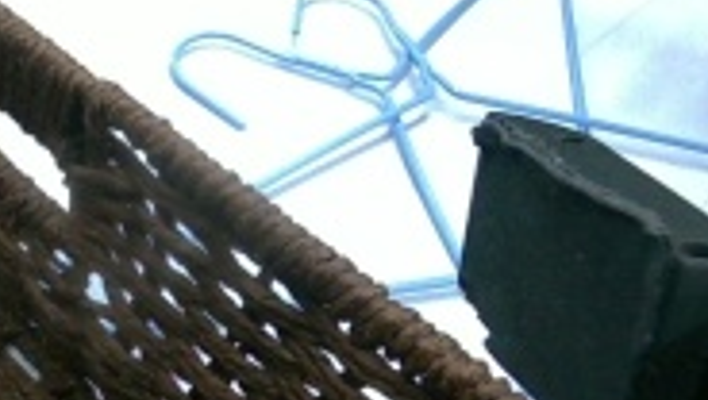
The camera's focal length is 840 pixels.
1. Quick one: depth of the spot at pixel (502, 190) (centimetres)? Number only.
11.2
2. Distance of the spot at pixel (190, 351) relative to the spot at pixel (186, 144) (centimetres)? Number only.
5.1
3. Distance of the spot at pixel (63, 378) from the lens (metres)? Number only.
0.243
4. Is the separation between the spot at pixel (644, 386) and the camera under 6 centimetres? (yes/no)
No
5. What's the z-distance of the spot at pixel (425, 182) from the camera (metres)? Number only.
0.366
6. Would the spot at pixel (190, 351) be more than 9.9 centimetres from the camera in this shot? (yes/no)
Yes
